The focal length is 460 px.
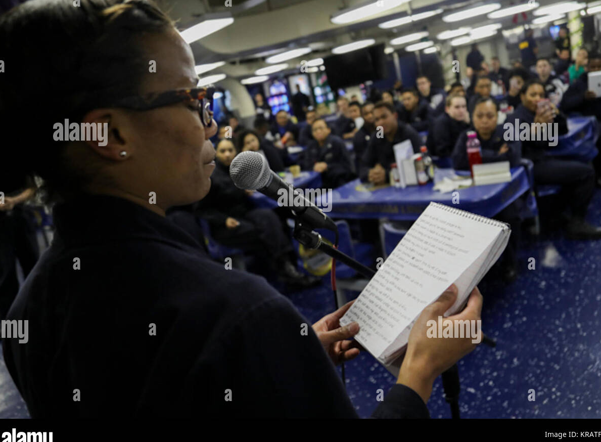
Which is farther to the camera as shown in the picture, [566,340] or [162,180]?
[566,340]

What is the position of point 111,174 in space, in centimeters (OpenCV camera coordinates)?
(-28, -7, 68)

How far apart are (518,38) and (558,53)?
3.41 metres

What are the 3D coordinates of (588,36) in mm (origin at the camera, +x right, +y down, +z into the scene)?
(5306, -3401, 8474)

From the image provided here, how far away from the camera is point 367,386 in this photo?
273cm

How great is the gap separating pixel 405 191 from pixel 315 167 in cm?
238

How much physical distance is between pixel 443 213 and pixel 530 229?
383 centimetres

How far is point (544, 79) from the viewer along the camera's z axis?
22.2ft

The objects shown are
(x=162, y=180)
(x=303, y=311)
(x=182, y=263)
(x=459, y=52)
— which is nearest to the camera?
(x=182, y=263)

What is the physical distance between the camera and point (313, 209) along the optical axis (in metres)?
1.10

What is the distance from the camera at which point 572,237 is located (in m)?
4.03

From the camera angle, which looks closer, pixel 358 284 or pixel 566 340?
pixel 566 340

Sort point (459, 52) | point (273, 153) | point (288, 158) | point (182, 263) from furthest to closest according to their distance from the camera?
point (459, 52), point (288, 158), point (273, 153), point (182, 263)

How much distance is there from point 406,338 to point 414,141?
381cm

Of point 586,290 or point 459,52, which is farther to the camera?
point 459,52

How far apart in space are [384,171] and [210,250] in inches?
72.6

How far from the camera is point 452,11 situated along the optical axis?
9.25 meters

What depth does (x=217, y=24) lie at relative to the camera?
4.27 meters

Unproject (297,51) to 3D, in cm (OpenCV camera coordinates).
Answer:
(-4, -300, 820)

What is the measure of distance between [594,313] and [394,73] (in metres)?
14.5

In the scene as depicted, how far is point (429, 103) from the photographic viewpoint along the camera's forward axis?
894 cm

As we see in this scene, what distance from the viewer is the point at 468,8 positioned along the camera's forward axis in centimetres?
758

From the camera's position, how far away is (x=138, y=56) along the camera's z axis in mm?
660
